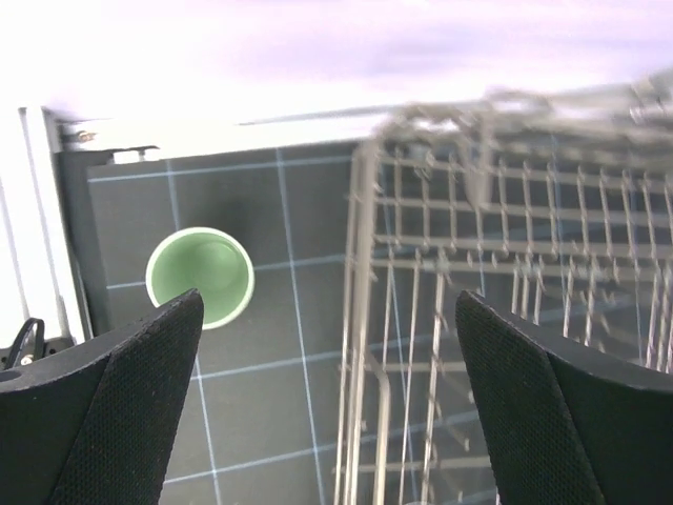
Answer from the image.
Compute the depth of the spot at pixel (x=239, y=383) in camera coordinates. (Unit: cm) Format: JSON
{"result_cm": 43.2}
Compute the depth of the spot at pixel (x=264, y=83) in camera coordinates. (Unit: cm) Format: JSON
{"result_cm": 37.1}
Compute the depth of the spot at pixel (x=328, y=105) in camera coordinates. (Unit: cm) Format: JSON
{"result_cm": 42.8}
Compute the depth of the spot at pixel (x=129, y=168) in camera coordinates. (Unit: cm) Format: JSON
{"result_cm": 40.0}
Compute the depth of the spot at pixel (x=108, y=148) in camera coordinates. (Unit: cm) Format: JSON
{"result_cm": 40.2}
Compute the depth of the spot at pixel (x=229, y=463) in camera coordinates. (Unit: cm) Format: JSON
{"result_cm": 43.4}
